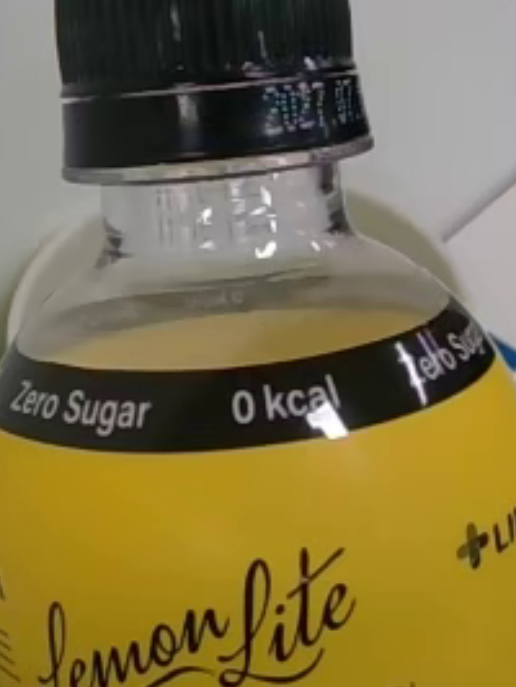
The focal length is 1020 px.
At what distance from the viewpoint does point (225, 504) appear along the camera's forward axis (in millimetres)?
91

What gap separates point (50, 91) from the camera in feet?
1.46

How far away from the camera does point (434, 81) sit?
26.78 inches

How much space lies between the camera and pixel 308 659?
92mm

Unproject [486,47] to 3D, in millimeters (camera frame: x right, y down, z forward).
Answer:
(164, -212, 708)

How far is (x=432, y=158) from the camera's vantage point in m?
0.73

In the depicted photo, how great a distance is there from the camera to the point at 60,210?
0.49 m

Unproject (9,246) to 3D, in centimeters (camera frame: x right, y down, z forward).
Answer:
(-11.6, -4.6, 47.5)

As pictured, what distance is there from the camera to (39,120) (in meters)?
0.45

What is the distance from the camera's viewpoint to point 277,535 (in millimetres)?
90

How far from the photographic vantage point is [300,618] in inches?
3.60

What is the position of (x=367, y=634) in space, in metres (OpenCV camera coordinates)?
(0.010, 0.026, 0.093)
